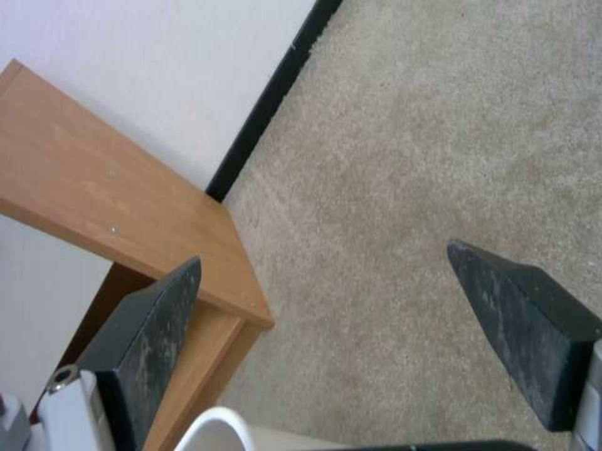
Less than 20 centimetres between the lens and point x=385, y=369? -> no
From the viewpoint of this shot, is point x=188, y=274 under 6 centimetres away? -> no
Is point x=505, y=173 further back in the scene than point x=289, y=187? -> no
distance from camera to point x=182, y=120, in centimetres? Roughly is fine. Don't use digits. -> sixty-eight centimetres
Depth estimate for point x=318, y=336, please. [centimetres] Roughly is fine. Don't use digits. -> forty-nine centimetres
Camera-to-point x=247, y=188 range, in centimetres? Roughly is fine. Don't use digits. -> seventy-five centimetres
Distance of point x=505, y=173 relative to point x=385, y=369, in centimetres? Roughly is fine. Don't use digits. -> twenty-four centimetres
